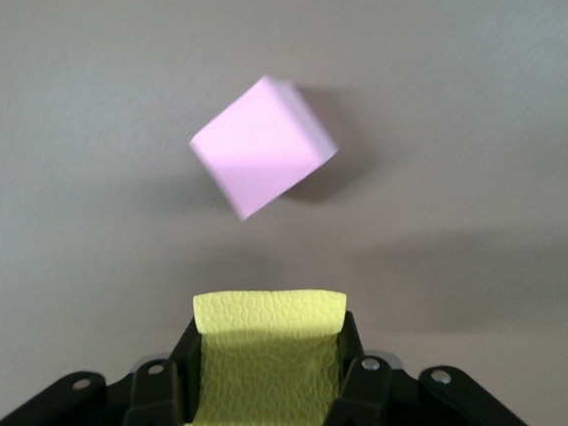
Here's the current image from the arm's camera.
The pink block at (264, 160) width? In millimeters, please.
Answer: 60 millimeters
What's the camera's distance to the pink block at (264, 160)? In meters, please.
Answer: 0.22 meters
